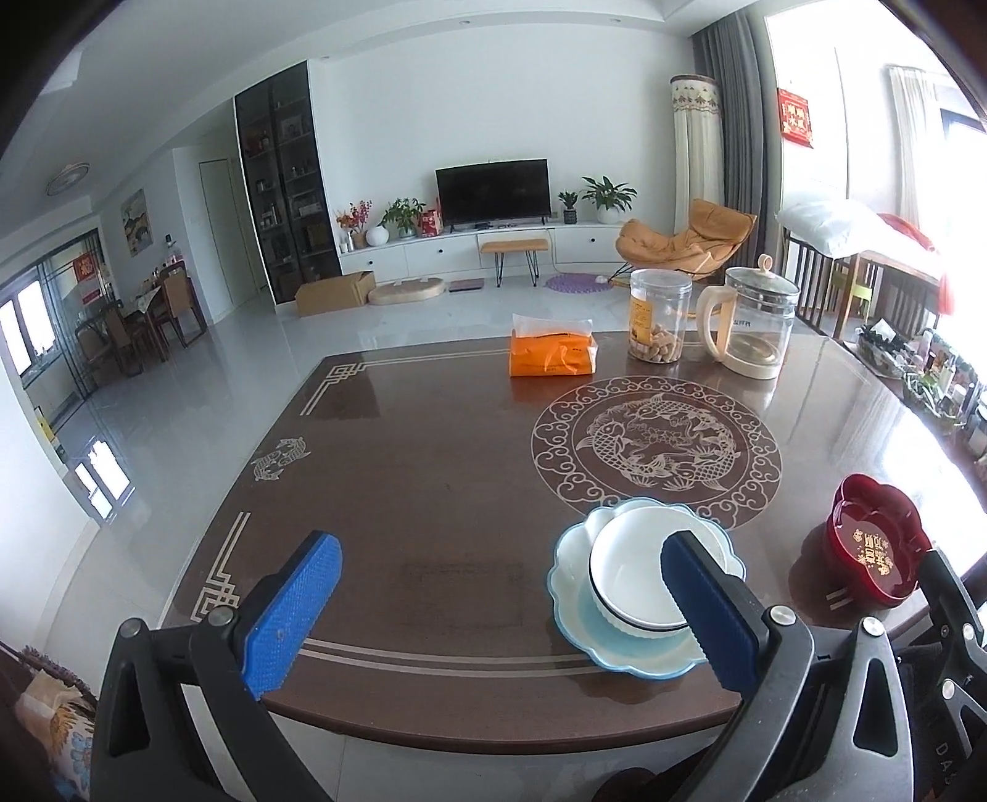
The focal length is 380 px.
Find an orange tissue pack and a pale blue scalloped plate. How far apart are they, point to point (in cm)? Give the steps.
Orange tissue pack: at (553, 355), depth ≈ 62.9 cm
Pale blue scalloped plate: at (571, 608), depth ≈ 27.4 cm
Gap in the image plane ≈ 26.4 cm
Depth gap = 62.9 - 27.4 = 35.5 cm
Distance = sqrt(gap in the image plane^2 + depth gap^2) = sqrt(26.4^2 + 35.5^2) = 44.2 cm
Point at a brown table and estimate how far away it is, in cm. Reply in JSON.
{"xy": [432, 482], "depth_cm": 47.3}
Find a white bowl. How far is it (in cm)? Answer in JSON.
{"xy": [636, 571], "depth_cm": 29.1}
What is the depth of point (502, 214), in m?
2.681
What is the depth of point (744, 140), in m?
1.658
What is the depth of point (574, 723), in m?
0.233
